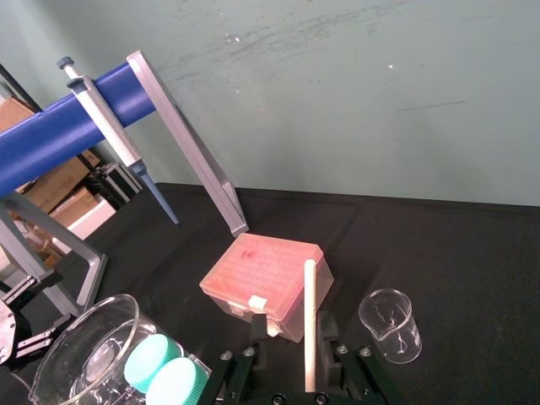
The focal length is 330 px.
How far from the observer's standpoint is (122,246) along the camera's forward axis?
65.0 centimetres

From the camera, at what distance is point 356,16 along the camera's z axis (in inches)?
21.84

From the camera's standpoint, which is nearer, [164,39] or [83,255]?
[83,255]

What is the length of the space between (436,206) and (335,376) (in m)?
0.285

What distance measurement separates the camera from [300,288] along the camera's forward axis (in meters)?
0.309

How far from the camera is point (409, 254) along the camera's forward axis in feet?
1.117

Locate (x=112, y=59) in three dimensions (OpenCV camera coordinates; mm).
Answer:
(-521, -482, 1069)

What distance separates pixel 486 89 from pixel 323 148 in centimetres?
37.1

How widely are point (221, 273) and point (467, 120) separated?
0.498 m

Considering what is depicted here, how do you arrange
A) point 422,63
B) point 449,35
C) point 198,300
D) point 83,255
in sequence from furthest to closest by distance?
point 83,255 > point 422,63 > point 449,35 > point 198,300

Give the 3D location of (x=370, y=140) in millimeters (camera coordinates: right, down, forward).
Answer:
(211, -146, 720)

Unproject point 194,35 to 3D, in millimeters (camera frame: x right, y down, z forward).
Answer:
(-190, -414, 793)

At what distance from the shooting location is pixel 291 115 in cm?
80.0

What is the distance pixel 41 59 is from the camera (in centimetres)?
137.4

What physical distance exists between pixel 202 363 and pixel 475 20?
0.574 m

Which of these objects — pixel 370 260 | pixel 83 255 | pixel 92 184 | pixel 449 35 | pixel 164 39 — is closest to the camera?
pixel 370 260

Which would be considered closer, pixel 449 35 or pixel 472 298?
pixel 472 298

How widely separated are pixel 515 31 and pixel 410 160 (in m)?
0.288

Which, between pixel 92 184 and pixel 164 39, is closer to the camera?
pixel 164 39

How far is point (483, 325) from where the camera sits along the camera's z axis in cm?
25.8

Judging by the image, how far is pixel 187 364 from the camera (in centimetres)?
19.5

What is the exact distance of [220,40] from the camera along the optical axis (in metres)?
0.758

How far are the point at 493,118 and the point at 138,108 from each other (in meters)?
0.553
